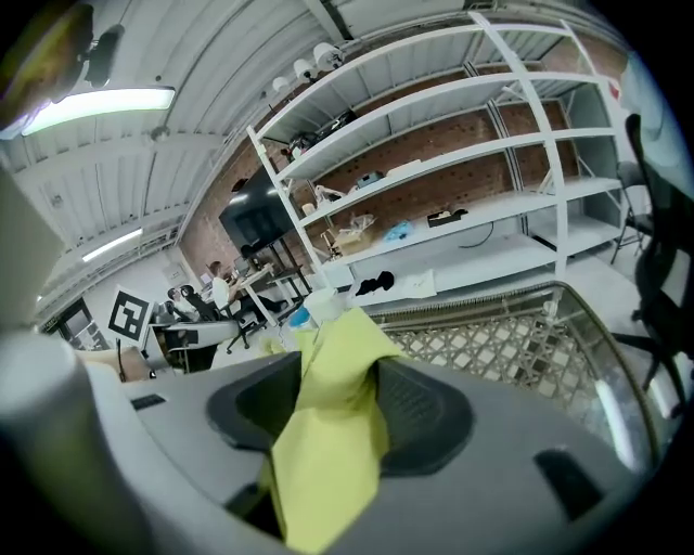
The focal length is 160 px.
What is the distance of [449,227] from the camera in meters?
0.911

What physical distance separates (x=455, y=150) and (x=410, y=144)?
16.78 inches

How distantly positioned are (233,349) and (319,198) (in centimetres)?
234.0

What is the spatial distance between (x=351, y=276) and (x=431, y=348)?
1.741m

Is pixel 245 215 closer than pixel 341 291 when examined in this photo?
Yes

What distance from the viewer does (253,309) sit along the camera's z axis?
7.494ft

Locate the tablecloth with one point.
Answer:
(324, 456)

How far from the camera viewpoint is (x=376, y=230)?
1.547m

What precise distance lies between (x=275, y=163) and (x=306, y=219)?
1.157m

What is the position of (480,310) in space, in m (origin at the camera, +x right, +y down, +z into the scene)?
(0.298, 0.070, 0.272)

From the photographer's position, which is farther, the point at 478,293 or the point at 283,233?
the point at 283,233

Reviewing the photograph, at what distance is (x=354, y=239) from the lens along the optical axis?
45.02 inches

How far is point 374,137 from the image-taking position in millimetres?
1118

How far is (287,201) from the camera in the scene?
1224mm

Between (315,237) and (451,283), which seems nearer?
(451,283)

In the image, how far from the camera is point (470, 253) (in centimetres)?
125.6

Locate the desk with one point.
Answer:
(510, 348)

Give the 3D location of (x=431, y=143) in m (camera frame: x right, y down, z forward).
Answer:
(0.855, -1.218, 1.123)

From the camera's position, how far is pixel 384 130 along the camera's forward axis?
1040 mm
